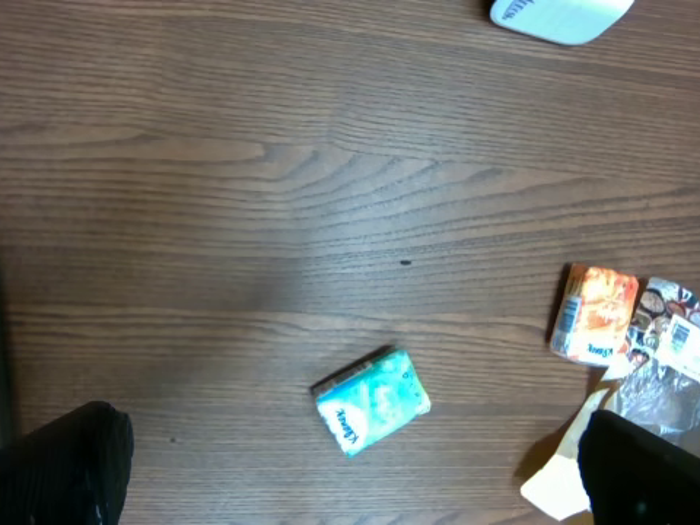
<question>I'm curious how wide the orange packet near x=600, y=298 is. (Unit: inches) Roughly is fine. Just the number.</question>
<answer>2</answer>
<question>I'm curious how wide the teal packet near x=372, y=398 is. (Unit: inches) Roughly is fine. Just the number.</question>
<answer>3</answer>
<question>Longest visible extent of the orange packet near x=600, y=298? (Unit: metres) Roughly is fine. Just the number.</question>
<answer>0.08</answer>
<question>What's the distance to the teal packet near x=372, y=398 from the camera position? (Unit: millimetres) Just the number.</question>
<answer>341</answer>
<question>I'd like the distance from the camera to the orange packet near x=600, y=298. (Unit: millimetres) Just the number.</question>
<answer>368</answer>
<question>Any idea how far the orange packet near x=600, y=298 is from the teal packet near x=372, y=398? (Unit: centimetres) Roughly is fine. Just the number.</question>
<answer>19</answer>
